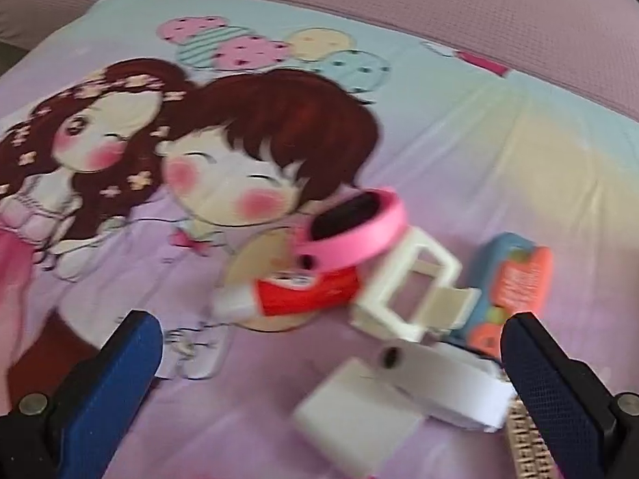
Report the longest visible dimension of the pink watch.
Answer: ~6.0 cm
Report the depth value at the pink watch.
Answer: ~19.3 cm
